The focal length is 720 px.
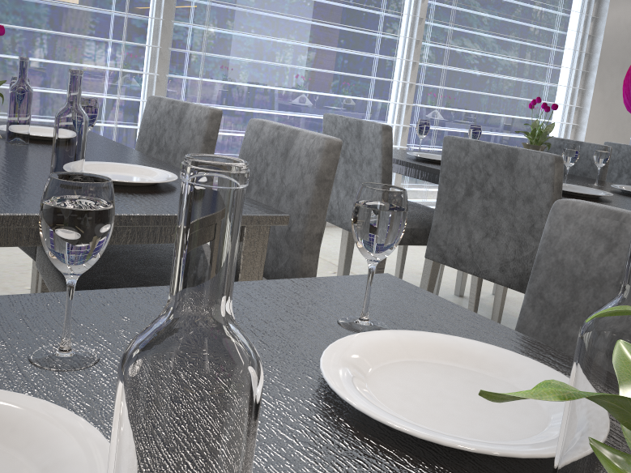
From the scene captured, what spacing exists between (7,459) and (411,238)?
78.4 inches

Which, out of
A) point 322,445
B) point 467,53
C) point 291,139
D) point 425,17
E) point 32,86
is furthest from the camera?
point 467,53

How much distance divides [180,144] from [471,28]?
3.51 metres

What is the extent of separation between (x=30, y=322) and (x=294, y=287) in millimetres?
300

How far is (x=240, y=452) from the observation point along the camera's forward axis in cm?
25

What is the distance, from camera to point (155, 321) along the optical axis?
252 mm

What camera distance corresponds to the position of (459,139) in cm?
203

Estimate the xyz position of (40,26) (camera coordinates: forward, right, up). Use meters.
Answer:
(3.31, -1.32, 1.00)

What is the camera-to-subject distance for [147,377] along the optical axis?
0.78 feet

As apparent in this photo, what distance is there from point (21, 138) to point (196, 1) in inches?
92.7

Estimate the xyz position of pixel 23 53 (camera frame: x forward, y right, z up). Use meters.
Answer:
(3.30, -1.39, 0.87)

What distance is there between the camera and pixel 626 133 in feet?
19.6

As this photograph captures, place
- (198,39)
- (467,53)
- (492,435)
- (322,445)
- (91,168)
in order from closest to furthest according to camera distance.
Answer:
(322,445)
(492,435)
(91,168)
(198,39)
(467,53)

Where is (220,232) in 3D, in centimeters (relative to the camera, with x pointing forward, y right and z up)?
(24, -3, 0)

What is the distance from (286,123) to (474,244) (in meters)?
2.38

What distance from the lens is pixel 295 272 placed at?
1.42 meters

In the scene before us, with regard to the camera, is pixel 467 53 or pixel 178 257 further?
pixel 467 53

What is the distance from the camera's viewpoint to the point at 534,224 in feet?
6.21

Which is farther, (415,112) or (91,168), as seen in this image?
(415,112)

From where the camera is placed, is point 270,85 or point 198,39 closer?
point 198,39

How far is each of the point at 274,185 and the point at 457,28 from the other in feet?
12.2

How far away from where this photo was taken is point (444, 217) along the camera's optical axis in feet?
6.96

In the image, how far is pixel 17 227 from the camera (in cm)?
101
